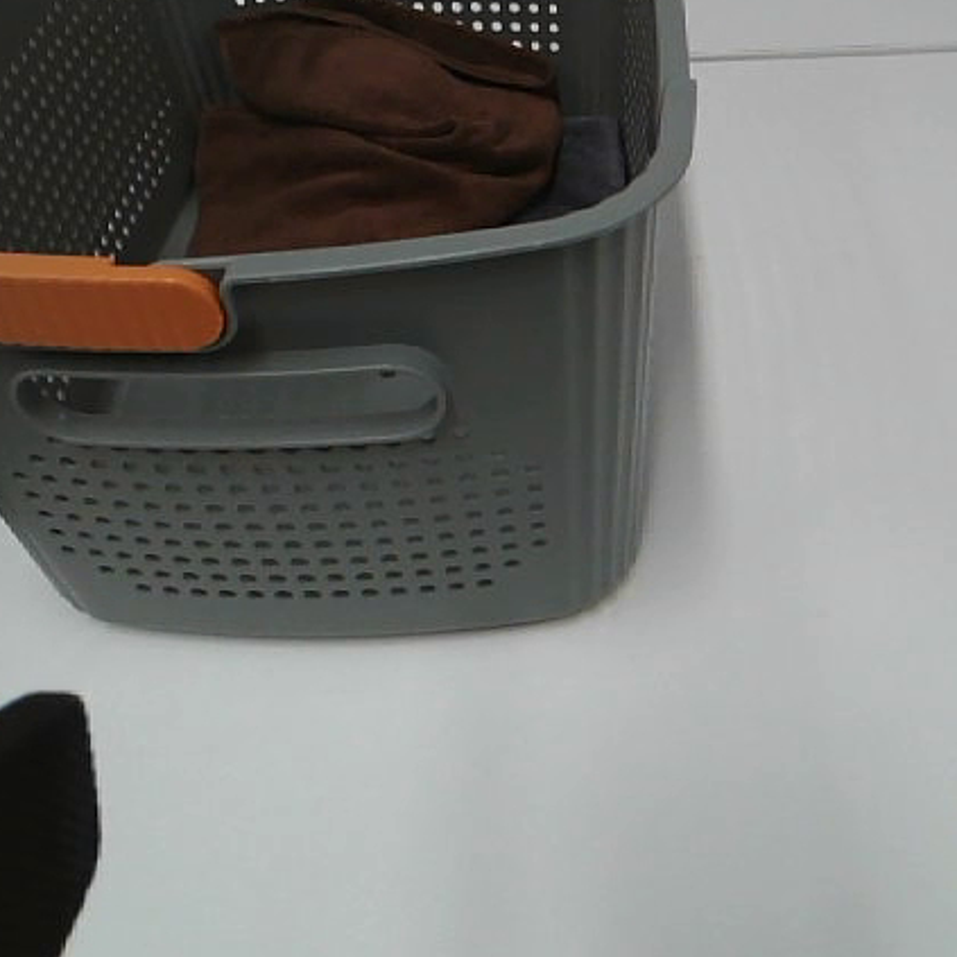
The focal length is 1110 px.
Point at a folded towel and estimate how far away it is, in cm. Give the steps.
Position in the image: (374, 132)
Edge pixels: (199, 130), (557, 100)
Size in the image = √((557 - 199)² + (130 - 100)²) = 359 px
True size ≈ 17.2 cm
Distance = focal length · true size / size in the image = 1110 · 17.2 / 359 = 53.2 cm
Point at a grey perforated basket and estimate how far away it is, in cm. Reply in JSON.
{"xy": [342, 505], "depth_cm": 32.8}
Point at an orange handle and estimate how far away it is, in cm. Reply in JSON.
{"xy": [26, 288], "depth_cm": 25.2}
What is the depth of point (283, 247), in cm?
49.1
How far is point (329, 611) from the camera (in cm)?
37.8
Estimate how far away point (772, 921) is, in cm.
32.8
